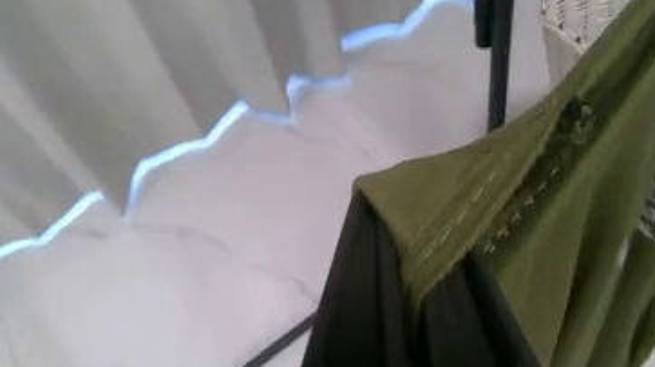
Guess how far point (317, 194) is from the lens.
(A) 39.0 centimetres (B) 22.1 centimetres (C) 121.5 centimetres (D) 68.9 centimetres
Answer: C
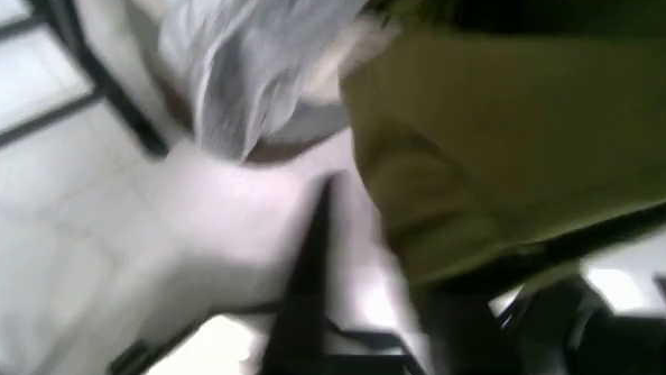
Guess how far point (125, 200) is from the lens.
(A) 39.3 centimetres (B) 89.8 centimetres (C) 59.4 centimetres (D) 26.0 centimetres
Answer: C
